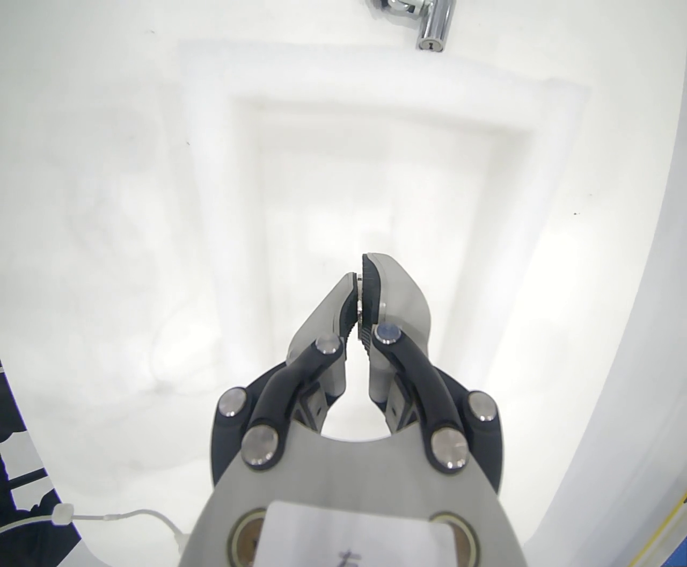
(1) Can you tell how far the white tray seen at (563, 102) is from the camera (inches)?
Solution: 7.1
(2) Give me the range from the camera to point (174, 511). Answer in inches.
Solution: 10.4
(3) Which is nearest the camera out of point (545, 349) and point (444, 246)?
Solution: point (444, 246)
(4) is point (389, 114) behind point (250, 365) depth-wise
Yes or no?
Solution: No.
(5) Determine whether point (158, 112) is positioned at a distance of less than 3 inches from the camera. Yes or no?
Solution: No.
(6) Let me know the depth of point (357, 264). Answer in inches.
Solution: 8.0
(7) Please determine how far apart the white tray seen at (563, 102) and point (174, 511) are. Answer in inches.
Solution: 20.9
